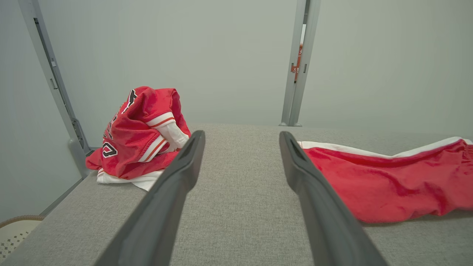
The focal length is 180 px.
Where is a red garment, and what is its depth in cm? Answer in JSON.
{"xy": [135, 142], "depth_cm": 26.8}
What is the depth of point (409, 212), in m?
0.224
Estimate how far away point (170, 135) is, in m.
0.308
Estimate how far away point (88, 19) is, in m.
0.651
